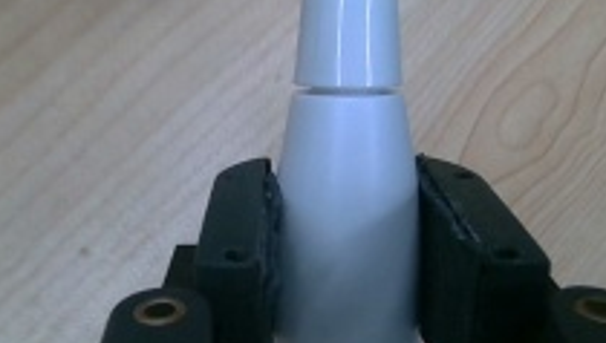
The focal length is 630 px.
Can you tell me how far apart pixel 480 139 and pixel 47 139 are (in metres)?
0.12

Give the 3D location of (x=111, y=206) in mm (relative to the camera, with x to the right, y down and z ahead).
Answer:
(-50, 9, 159)

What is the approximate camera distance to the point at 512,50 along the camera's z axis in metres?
0.18

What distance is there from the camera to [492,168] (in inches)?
6.88

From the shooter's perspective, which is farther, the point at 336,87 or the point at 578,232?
the point at 578,232

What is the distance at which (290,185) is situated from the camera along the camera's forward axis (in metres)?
0.10

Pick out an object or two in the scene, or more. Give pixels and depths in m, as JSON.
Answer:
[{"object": "white toothbrush", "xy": [344, 249], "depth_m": 0.092}]

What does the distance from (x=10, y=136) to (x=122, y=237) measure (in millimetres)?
41

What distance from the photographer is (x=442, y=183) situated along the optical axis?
0.314 ft

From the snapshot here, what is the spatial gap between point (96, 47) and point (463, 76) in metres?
0.10

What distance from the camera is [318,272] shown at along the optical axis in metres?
0.09

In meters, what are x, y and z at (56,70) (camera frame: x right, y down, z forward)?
(-0.067, -0.028, 0.167)

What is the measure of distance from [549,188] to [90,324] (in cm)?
12.7

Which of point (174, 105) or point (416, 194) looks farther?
point (174, 105)

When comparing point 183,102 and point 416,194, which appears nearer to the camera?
point 416,194

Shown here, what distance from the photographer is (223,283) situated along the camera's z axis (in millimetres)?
74

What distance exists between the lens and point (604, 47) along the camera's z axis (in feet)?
0.62

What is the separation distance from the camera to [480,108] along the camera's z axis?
179 millimetres
